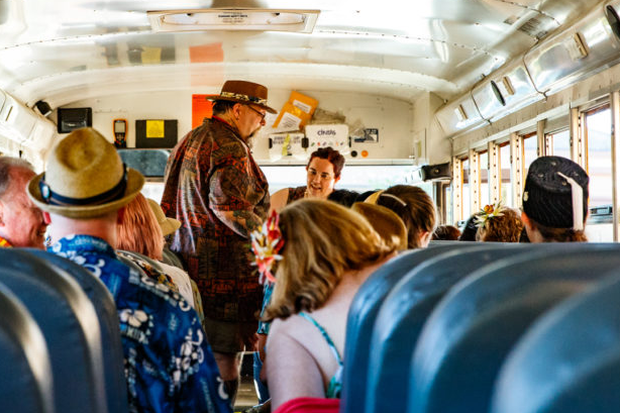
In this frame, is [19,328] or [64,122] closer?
[19,328]

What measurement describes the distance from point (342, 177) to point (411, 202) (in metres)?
7.40

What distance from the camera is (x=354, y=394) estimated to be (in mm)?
1539

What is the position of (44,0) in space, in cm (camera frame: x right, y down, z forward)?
(-182, -141, 661)

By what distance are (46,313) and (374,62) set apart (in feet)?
28.5

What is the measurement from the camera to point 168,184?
478 centimetres

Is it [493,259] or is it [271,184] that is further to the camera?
[271,184]

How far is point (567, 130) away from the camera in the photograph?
8115mm

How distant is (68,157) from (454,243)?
95cm

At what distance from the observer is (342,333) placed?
2526 mm

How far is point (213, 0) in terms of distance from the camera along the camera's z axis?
6853mm

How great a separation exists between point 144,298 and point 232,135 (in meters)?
2.56

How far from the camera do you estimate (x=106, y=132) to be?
449 inches

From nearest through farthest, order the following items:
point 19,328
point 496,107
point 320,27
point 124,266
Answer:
point 19,328
point 124,266
point 320,27
point 496,107

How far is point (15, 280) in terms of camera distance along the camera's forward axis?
4.00 feet

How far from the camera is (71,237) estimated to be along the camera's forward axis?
2306 millimetres

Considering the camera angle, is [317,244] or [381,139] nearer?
[317,244]

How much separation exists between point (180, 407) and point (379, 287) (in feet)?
2.75

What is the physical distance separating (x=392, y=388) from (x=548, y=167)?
105 inches

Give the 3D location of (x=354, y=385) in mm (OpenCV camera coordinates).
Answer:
(68, 272, 1537)

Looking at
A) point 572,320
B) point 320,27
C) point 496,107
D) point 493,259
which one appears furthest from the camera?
point 496,107

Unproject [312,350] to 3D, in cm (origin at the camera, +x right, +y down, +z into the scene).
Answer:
(0, 36, 249)

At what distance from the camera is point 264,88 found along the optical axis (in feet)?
15.8
